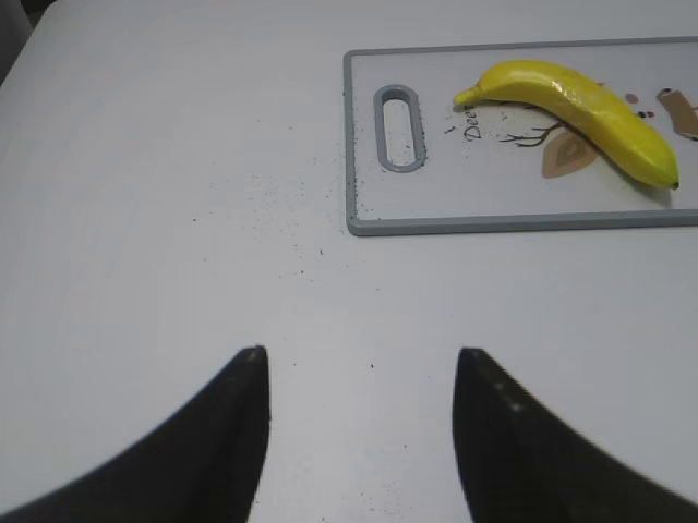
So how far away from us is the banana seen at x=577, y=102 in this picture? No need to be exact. Approx. 0.44 m.
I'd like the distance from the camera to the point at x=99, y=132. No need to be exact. Approx. 0.50 m.
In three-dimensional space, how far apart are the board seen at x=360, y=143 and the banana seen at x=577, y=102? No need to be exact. Approx. 0.18 m.
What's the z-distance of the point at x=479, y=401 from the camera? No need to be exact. Approx. 0.10 m.
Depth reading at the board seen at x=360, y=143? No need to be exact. Approx. 0.47 m.
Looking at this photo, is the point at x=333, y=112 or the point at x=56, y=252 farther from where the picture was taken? The point at x=333, y=112.
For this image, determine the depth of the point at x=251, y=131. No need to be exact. Approx. 0.49 m.
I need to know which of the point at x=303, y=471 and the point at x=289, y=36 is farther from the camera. The point at x=289, y=36.
